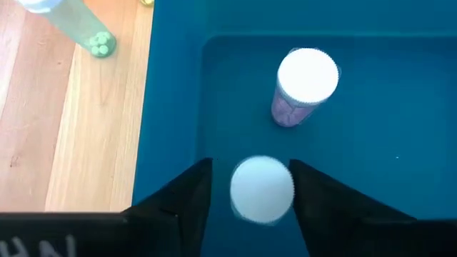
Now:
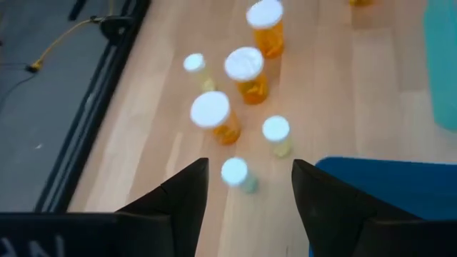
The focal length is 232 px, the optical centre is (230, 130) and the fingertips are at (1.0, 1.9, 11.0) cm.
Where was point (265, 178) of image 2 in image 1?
[128, 35]
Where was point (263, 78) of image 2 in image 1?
out of view
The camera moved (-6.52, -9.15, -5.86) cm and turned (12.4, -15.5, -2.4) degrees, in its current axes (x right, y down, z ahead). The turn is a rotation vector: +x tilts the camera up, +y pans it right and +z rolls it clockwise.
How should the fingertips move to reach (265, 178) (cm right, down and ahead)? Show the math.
Same point in image 1: (128, 35)
Lens distortion: small
Corrected for the turn = (128, 35) rotated by (-12.4, 15.5, 2.4) degrees = (203, 92)
Disparity in y = 92 − 178 = -86 px
Pixels from centre = 92 − 130 = -38 px
Depth = (focal length × move down − pixels from centre × move ahead) ÷ disparity = (232 × (-9.15) − (-38) × (-5.86)) ÷ (-86) = (-2122.8 − 222.68) ÷ (-86) = -2345.48 ÷ (-86) = 27.3 cm
Right of the camera = (x − centre x) × depth ÷ focal length = (265 − 230) × 27.3 ÷ 232 = 4.1 cm
Down from the camera = (y − centre y) × depth ÷ focal length = (178 − 130) × 27.3 ÷ 232 = 5.6 cm
Offset = (right, down, depth) − fingertips = (4.1, 5.6, 27.3) − (1.0, 1.9, 11.0) = (3.1, 3.7, 16.3) cm
Between the fingers? no
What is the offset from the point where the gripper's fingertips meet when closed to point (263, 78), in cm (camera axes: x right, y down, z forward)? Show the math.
Same point in image 1: out of view, so can't triangulate
Estimated depth ≈ 28.1 cm
Right of the camera = (x − centre x) × depth ÷ focal length = (263 − 230) × 28.1 ÷ 232 = 4.0 cm
Down from the camera = (y − centre y) × depth ÷ focal length = (78 − 130) × 28.1 ÷ 232 = -6.3 cm
Offset = (right, down, depth) − fingertips = (4.0, -6.3, 28.1) − (1.0, 1.9, 11.0) = (3.0, -8.2, 17.1) cm
Between the fingers? no
